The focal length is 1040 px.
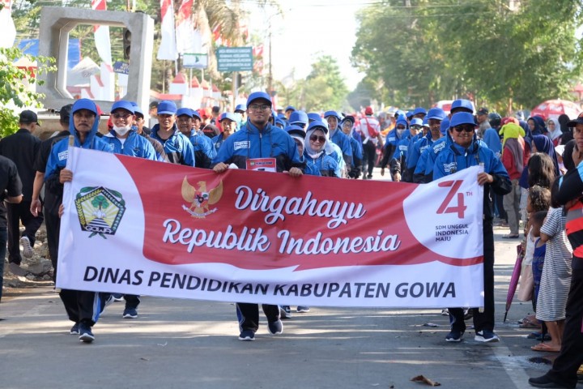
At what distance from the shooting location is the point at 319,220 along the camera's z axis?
28.9 feet

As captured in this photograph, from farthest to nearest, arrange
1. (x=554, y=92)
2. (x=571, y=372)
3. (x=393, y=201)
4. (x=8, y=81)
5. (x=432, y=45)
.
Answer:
(x=432, y=45) > (x=554, y=92) > (x=8, y=81) > (x=393, y=201) > (x=571, y=372)

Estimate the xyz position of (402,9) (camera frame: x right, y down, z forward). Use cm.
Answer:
(845, -1415, 7981)

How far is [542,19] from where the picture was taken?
37750mm

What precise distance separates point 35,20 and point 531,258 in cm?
3791

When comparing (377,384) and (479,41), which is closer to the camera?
(377,384)

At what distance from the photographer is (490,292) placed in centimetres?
873

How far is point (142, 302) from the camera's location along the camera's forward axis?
37.1ft

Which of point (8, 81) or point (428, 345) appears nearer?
point (428, 345)

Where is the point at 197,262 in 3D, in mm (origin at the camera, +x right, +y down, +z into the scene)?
(-783, 568, 8664)

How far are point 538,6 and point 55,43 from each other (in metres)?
20.8

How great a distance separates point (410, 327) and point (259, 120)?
2429 mm

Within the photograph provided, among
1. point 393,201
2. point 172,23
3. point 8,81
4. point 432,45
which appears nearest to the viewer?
point 393,201

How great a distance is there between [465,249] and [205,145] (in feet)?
16.9

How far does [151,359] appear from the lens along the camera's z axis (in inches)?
318

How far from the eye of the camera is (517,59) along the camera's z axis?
43375 mm

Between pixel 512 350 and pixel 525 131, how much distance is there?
12.3m

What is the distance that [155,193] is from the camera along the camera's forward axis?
8766 millimetres

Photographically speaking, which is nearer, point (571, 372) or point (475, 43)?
point (571, 372)

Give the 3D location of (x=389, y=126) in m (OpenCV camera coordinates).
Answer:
(4.28, -3.00, 45.75)

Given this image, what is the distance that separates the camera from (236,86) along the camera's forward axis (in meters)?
47.1

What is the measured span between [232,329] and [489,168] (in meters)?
2.74

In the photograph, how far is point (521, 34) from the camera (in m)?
42.3
